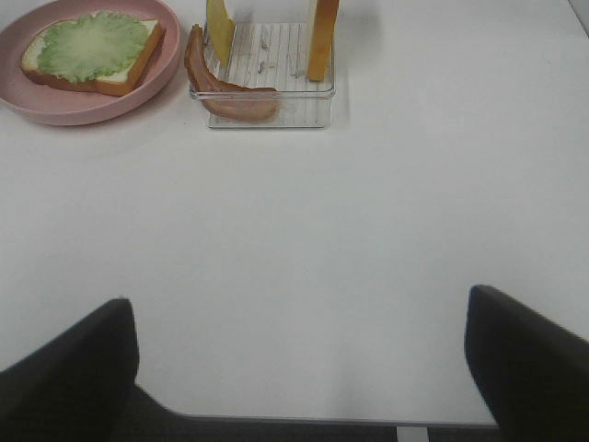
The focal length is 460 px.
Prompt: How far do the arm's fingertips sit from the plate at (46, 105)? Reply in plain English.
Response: About 44.1 centimetres from the plate.

